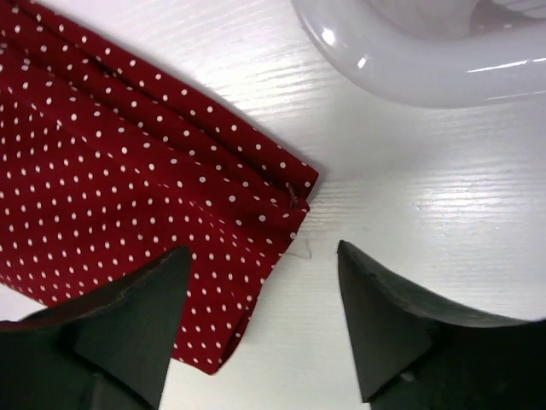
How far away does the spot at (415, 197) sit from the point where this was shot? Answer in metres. 0.18 metres
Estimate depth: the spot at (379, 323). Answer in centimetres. 9 centimetres
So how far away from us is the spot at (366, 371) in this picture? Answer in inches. 4 inches
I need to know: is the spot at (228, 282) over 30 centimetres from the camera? no
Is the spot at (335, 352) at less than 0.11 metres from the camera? no
